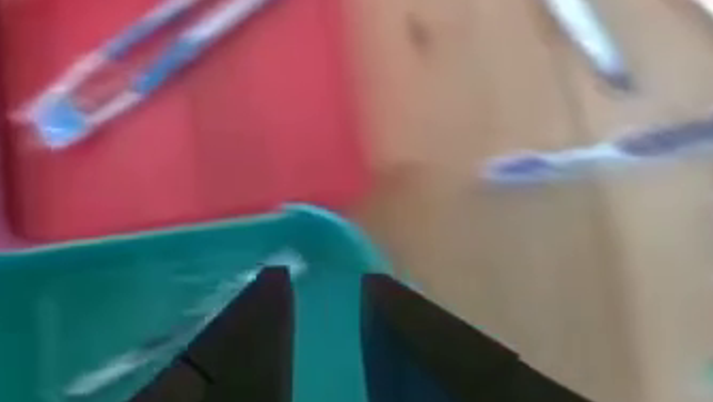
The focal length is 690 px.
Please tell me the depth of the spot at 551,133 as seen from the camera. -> 14.6 inches
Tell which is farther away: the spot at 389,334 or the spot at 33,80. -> the spot at 33,80
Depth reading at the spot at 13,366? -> 15.8 inches
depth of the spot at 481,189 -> 14.9 inches
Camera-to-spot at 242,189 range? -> 15.9 inches
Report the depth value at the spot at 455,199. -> 15.0 inches
